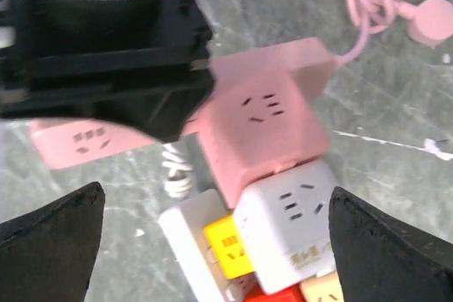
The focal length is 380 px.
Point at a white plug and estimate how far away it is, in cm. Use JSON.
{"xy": [280, 214], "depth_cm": 20.3}
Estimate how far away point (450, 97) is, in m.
0.338
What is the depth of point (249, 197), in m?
0.211
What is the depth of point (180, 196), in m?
0.402
